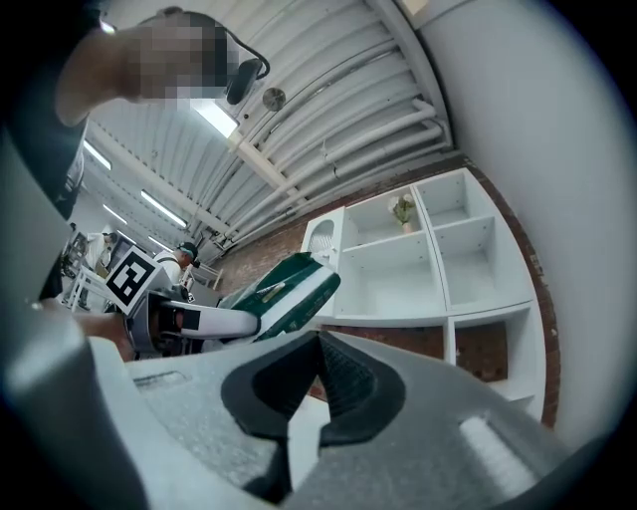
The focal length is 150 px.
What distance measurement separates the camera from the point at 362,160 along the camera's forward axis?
3.809 ft

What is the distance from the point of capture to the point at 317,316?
0.623 meters

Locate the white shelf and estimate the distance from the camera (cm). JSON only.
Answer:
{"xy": [412, 268], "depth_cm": 70.1}

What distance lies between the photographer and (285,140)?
144.0cm

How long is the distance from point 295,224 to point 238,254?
1744mm

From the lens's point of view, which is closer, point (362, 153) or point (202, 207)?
point (362, 153)

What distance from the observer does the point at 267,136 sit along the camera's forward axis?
143.7cm

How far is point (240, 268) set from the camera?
2.449 m

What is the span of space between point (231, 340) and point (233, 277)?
2.759 metres

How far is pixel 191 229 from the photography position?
345.3 cm

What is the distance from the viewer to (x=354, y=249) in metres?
0.705

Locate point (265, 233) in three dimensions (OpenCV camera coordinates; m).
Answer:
(-0.923, -0.337, 2.470)

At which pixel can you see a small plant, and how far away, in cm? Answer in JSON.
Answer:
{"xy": [402, 211], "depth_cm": 67.2}

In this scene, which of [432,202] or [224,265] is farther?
[224,265]

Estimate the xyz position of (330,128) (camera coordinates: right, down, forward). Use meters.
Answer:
(0.118, -1.269, 1.276)

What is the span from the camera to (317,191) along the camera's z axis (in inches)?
64.01

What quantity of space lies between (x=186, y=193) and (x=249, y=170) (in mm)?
1800

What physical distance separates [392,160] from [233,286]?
2738 mm

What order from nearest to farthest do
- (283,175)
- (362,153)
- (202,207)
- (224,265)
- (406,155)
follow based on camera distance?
(406,155)
(362,153)
(283,175)
(202,207)
(224,265)
